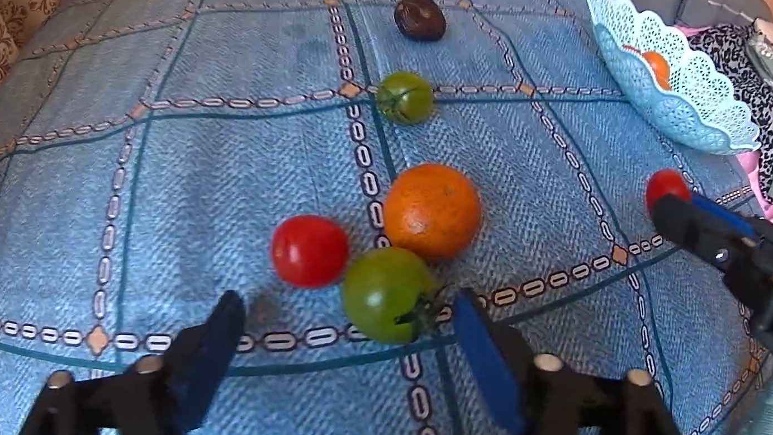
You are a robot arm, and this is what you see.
From this vantage point, how far off is the dark brown fruit at (418,17)? [cm] Leave out the unit.
21.9
To pick up the small red tomato at (310,249), how wide is it across? [cm] Leave out the unit.
2.8
How much is the width of the green tomato at (390,287)? [cm] Leave out the unit.
3.0
